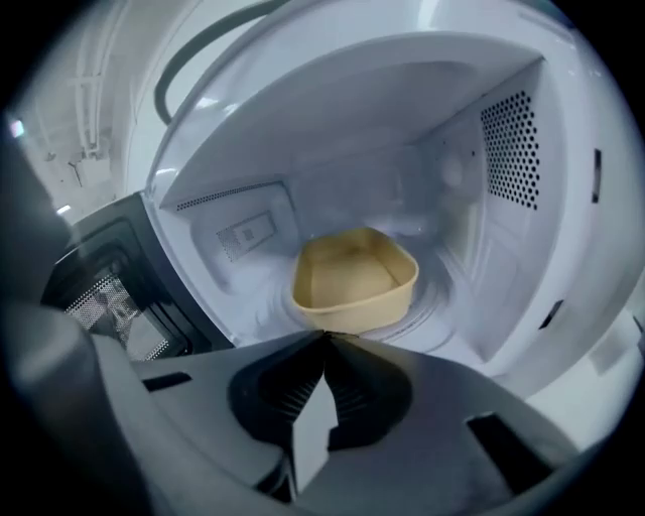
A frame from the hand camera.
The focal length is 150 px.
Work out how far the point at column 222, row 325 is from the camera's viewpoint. 7.9 in
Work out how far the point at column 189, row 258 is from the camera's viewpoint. 6.4 in
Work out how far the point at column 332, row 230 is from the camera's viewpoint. 13.6 in
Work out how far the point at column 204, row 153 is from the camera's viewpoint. 3.2 in
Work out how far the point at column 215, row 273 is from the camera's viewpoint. 7.6 in
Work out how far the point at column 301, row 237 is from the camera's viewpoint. 15.4 in
